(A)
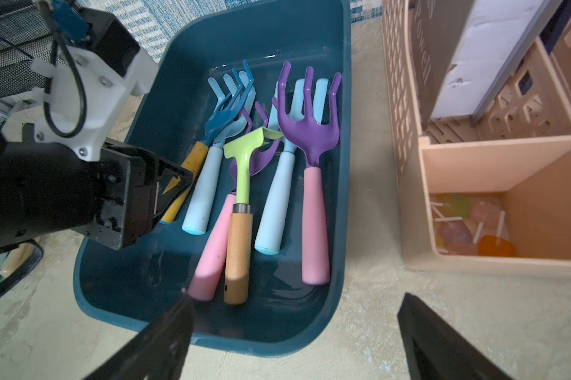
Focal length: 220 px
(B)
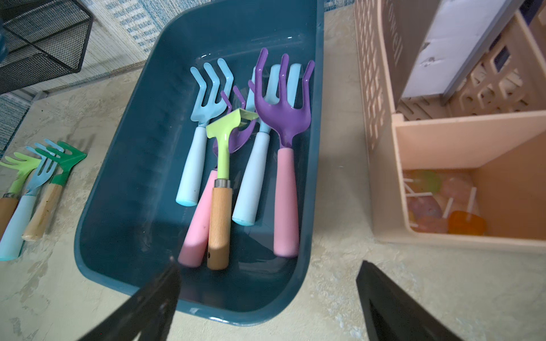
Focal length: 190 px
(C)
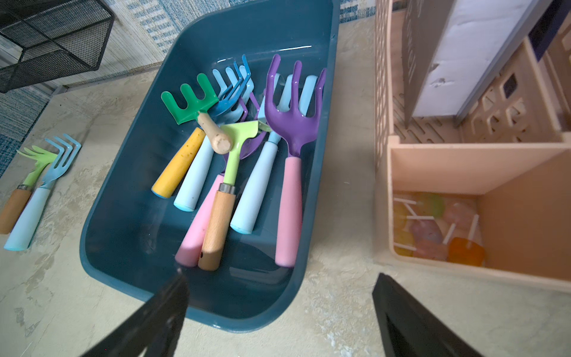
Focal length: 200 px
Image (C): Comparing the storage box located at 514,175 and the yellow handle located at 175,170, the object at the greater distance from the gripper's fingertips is the yellow handle.
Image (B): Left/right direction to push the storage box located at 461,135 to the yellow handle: left.
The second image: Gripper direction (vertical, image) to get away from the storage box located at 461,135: down.
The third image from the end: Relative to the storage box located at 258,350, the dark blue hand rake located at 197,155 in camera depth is farther.
